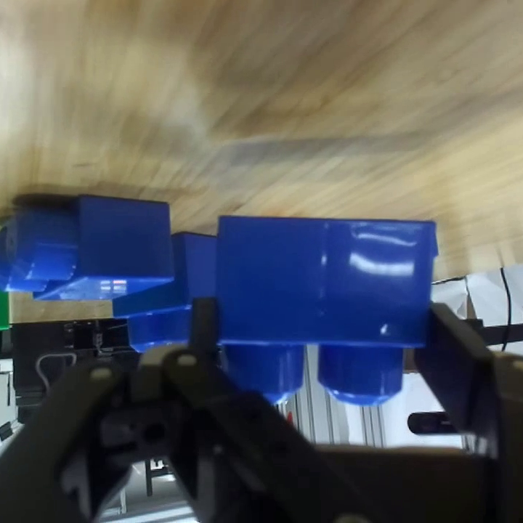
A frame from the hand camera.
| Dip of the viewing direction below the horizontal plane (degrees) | 9 |
